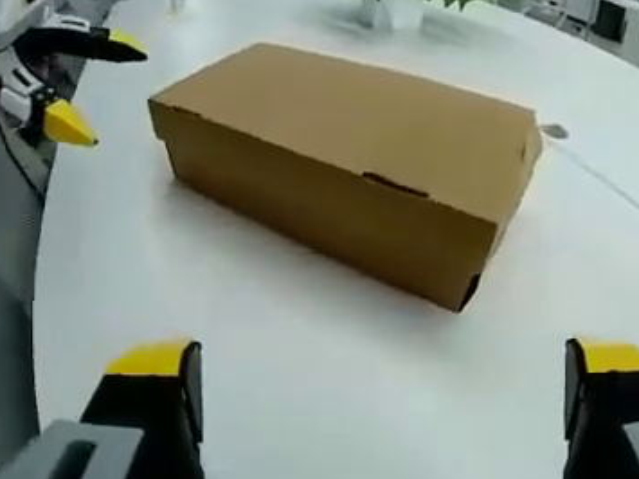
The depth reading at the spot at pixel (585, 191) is 32.2 cm.
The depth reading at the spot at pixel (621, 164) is 35.1 cm.
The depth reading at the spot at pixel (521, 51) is 62.5 cm.
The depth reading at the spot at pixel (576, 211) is 30.3 cm.
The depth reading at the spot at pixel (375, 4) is 64.9 cm.
